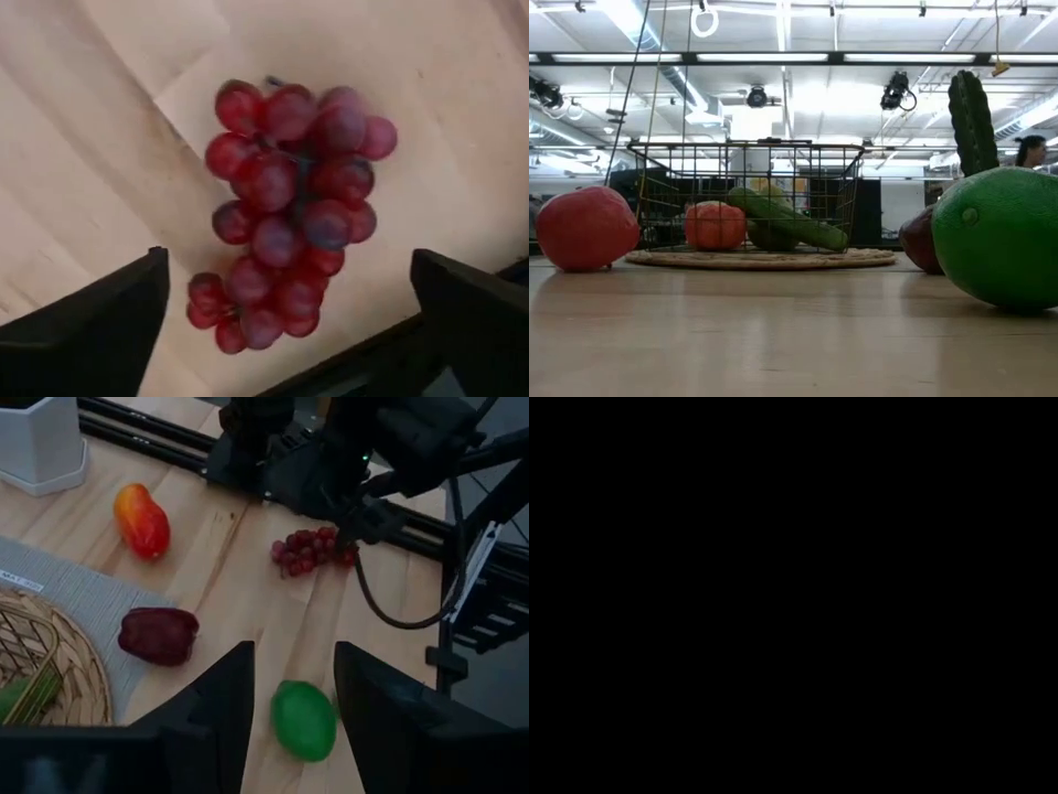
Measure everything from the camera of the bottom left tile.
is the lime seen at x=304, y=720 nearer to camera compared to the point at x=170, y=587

yes

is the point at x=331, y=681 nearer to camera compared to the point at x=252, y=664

no

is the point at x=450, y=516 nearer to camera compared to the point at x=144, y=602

no

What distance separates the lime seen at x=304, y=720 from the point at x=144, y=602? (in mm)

I get 250 mm.

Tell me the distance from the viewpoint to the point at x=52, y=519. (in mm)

About 502 mm.

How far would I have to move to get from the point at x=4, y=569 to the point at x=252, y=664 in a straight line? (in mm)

Around 485 mm, point to point.

